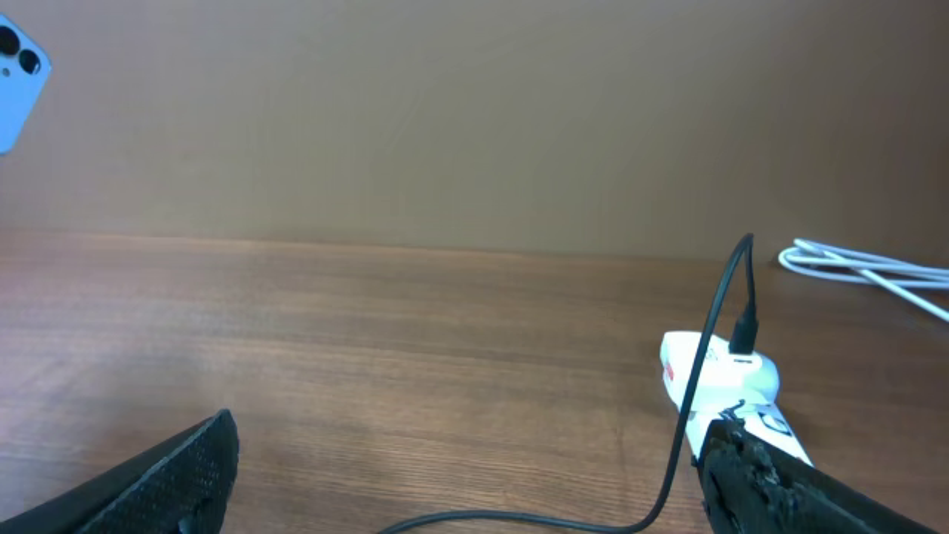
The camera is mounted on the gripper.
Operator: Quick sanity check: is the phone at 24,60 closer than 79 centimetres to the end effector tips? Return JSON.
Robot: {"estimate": true}
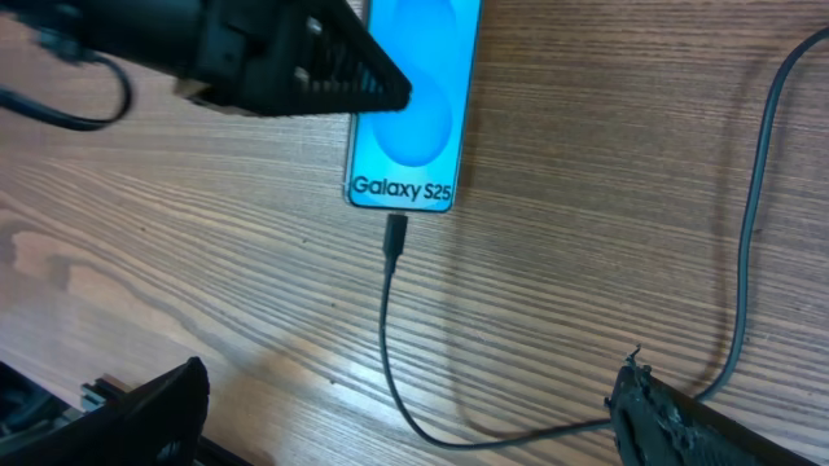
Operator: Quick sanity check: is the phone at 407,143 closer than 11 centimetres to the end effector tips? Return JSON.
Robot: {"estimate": false}
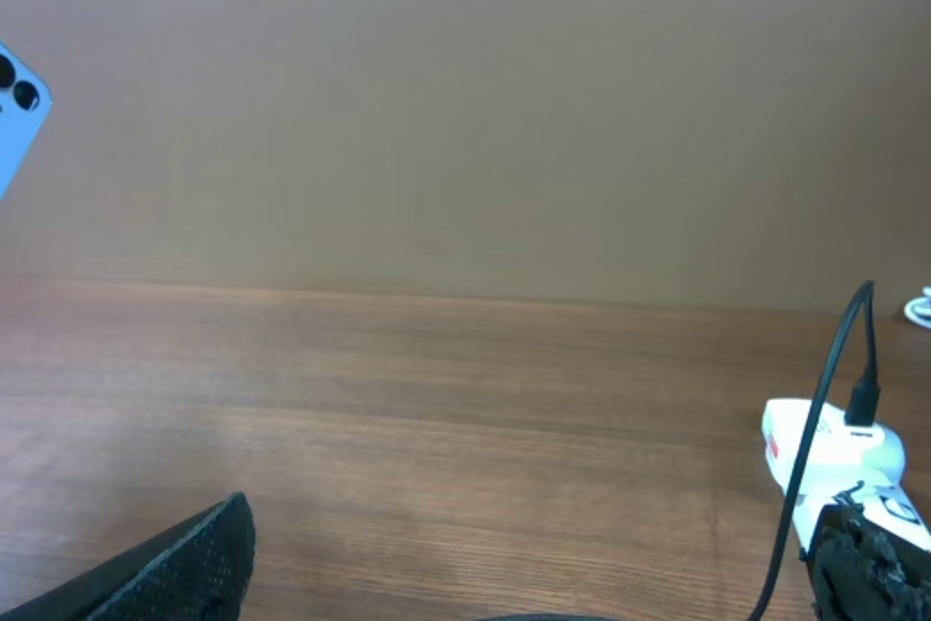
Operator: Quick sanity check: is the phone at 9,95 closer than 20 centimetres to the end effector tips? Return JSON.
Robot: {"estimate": false}
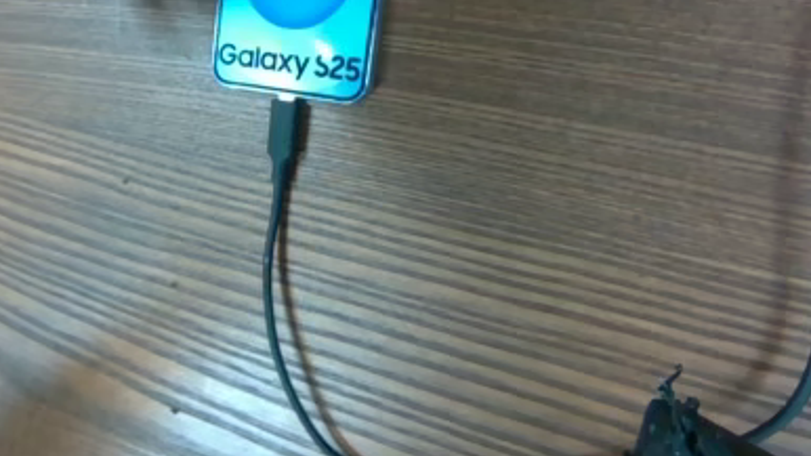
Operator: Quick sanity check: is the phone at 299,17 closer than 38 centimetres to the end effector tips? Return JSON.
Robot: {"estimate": true}
